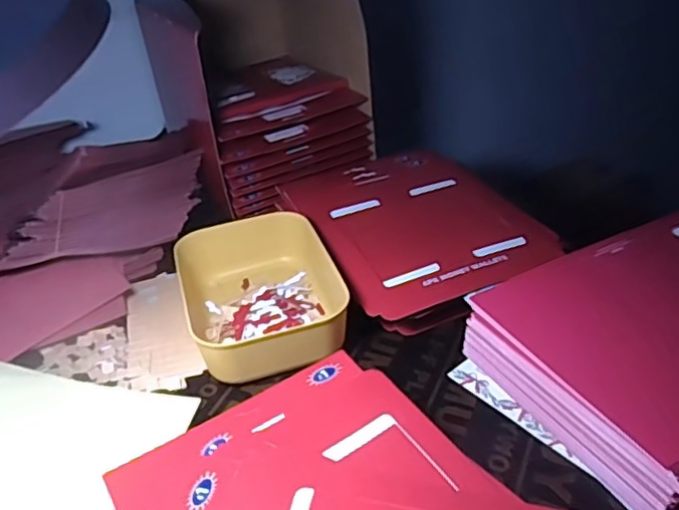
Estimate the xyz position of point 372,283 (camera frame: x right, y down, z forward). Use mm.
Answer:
(31, 27, 589)

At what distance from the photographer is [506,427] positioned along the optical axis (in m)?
0.488

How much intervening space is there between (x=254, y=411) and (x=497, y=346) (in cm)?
18.2

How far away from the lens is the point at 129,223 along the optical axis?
0.679 metres

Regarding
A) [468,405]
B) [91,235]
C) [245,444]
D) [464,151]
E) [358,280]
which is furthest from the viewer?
[464,151]

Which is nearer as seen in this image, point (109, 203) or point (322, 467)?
point (322, 467)

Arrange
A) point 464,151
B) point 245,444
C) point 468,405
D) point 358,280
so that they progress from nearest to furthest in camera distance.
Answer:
point 245,444 < point 468,405 < point 358,280 < point 464,151

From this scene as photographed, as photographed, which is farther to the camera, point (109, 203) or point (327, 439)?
point (109, 203)

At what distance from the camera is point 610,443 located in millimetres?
369

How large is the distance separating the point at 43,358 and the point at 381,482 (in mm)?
366

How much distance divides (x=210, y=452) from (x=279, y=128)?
44.6 cm

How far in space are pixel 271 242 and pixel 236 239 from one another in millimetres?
38

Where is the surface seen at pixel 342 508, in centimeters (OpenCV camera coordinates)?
(0.2, 15.4, 38.0)

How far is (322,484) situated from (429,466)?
0.232ft

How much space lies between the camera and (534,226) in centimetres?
64.4

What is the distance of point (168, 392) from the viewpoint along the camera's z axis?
0.540 meters

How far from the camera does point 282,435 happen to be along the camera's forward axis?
1.415 ft

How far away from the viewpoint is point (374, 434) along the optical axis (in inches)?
17.08

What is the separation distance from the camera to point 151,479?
1.341ft

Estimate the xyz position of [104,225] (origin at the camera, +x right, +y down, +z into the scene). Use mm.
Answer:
(-249, -31, 663)

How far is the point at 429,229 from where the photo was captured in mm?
668

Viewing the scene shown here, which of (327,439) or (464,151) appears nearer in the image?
(327,439)

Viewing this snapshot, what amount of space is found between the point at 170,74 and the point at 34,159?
7.98 inches
